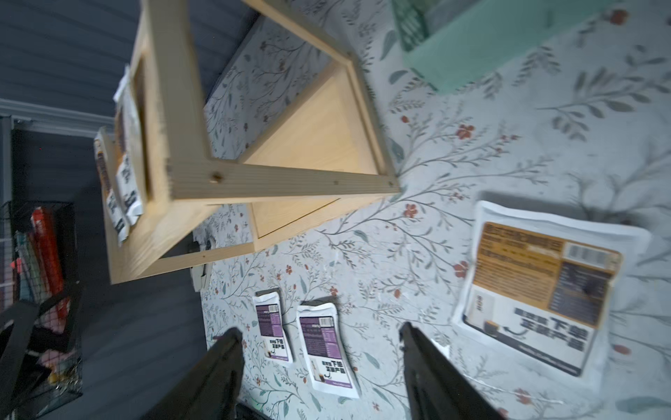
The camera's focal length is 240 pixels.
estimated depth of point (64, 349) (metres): 0.293
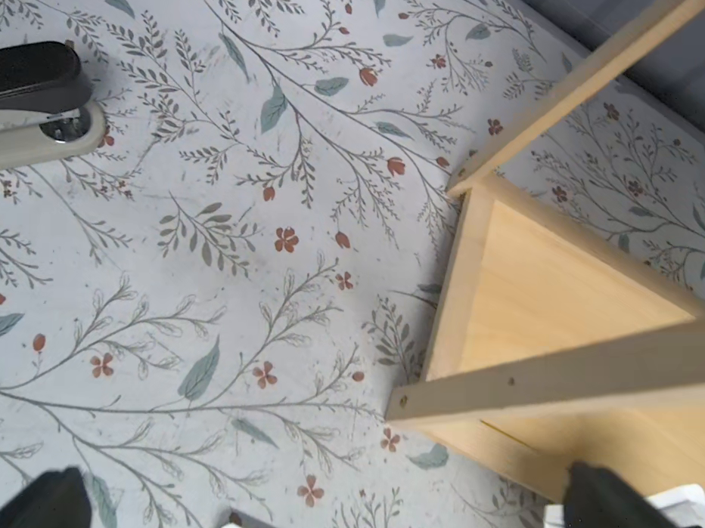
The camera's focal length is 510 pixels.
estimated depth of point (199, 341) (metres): 0.287
